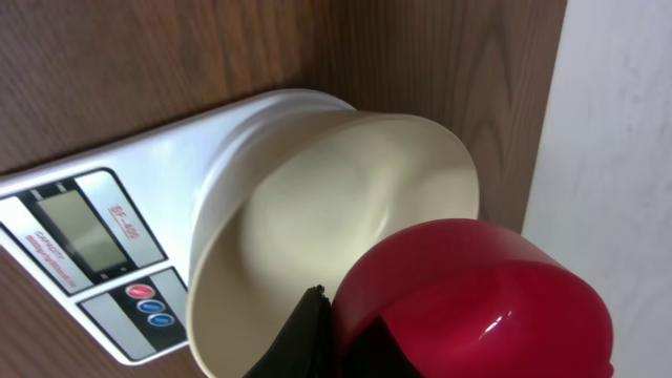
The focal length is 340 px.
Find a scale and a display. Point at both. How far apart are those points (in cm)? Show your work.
Scale: at (103, 210), depth: about 17.6 cm
Display: at (68, 211), depth: about 17.0 cm
Gap in the image plane: about 1.3 cm
Depth gap = 17.6 - 17.0 = 0.6 cm
Straight-line distance = sqrt(gap in the image plane^2 + depth gap^2) = sqrt(1.3^2 + 0.6^2) = 1.4 cm
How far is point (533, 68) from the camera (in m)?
0.340
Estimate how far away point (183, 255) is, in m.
0.208
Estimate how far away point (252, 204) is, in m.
0.196
